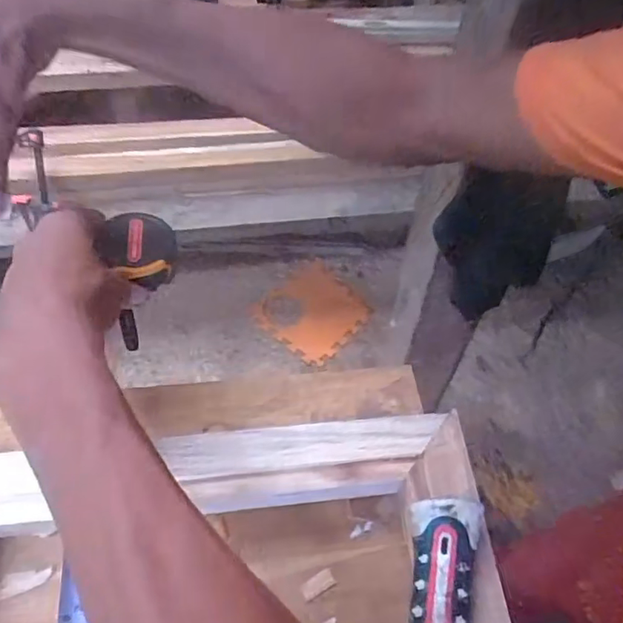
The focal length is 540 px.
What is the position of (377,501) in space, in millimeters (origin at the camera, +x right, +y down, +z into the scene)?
(44, 127, 360)

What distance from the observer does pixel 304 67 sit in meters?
0.340

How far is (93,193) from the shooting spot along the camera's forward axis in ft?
4.405

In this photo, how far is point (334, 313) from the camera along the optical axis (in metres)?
1.704

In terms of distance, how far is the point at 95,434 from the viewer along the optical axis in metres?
0.219

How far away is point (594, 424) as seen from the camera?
1.600 m

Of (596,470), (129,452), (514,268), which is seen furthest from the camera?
(596,470)

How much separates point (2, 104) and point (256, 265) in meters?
1.418

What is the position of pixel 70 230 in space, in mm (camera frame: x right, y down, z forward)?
(-137, -46, 307)

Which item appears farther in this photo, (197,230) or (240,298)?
(240,298)

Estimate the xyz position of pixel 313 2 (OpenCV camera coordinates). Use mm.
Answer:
(6, -923, 1614)

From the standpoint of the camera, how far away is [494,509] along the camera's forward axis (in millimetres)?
1485

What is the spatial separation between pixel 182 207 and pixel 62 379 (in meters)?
1.184

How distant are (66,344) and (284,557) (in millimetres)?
195

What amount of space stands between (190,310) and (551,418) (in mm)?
1142

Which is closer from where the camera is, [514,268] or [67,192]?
[514,268]

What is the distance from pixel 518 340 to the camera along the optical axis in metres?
1.807

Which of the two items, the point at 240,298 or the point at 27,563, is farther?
the point at 240,298

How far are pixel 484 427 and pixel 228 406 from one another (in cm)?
137.2

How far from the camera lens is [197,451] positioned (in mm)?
328

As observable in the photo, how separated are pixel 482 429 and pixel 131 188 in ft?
3.915

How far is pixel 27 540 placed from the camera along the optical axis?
330 millimetres

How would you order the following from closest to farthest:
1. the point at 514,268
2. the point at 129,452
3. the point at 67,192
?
the point at 129,452 → the point at 514,268 → the point at 67,192
